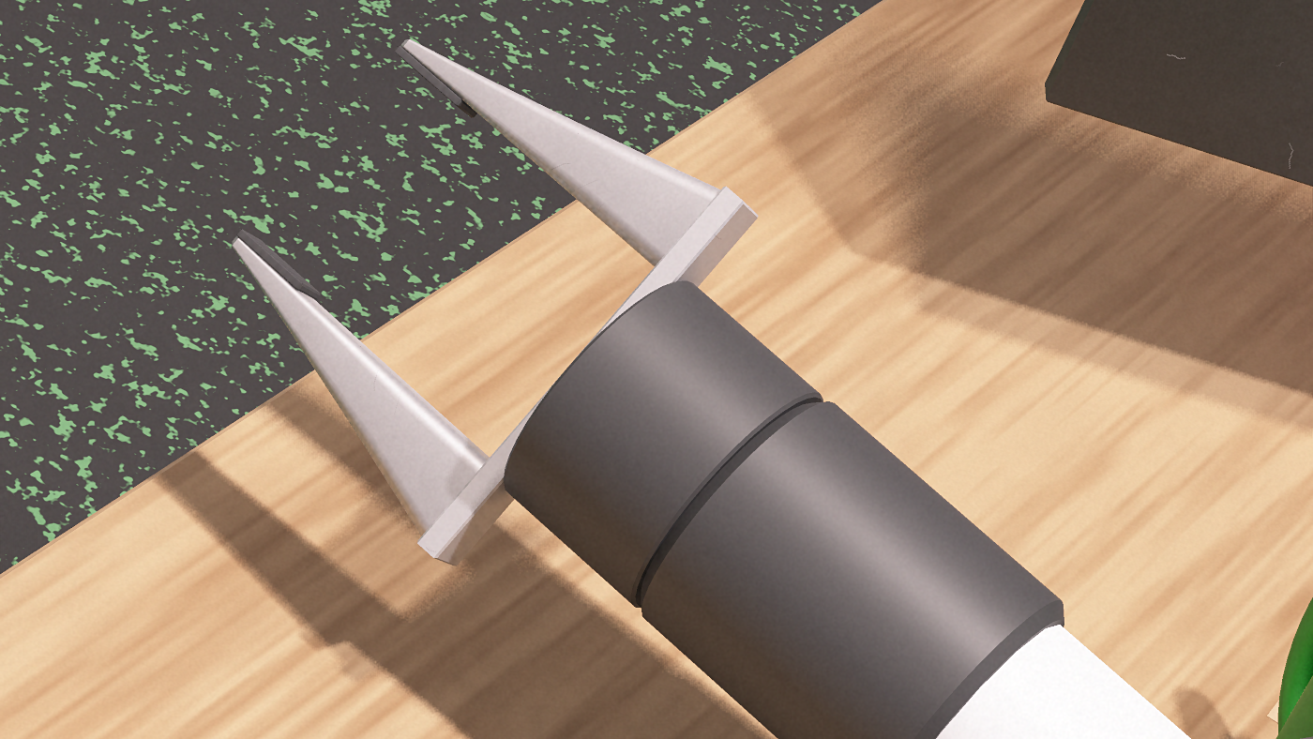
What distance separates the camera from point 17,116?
102.48 inches

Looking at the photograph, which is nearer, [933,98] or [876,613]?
[876,613]

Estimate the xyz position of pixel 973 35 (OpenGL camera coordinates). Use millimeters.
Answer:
(96, 101, -1312)

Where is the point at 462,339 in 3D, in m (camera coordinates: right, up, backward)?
(-0.049, 0.008, -1.103)

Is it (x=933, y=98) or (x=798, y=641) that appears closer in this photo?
(x=798, y=641)

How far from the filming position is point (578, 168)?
0.966 m

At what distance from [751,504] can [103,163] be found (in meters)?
1.716

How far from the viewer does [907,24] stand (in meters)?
1.303

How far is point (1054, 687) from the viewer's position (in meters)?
0.914

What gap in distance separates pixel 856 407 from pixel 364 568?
17.4 centimetres

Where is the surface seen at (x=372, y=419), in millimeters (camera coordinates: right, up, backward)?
(-63, -11, -967)

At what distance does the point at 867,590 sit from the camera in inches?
36.04

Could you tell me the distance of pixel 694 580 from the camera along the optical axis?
3.043 feet

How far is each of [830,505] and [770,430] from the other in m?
0.022

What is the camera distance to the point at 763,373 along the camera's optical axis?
3.090ft

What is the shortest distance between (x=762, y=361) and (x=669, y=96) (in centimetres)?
193.3

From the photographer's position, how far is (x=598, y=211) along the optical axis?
964 millimetres

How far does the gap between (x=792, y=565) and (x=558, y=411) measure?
62 millimetres

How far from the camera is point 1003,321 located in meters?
1.195

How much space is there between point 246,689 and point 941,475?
232 millimetres
